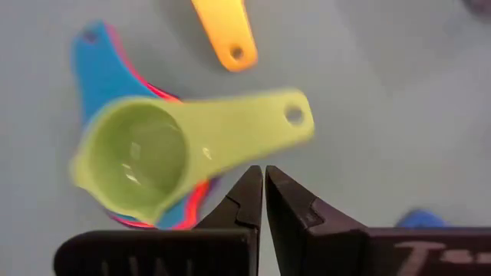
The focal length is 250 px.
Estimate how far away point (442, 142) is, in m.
0.183
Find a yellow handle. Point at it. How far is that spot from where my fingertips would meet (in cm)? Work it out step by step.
Where the fingertips would meet: at (268, 179), depth ≈ 10.9 cm
Yellow handle: at (222, 14), depth ≈ 18.9 cm
Ahead = object depth - fingertip depth = 18.9 - 10.9 = 8.0 cm
Right of the fingertips ≈ -2.7 cm
Down from the fingertips ≈ -11.2 cm
Total distance = sqrt(ahead^2 + right^2 + down^2) = sqrt(8.0^2 + (-2.7)^2 + (-11.2)^2) = 14.0 cm
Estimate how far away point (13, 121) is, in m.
0.231
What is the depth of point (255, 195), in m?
0.077
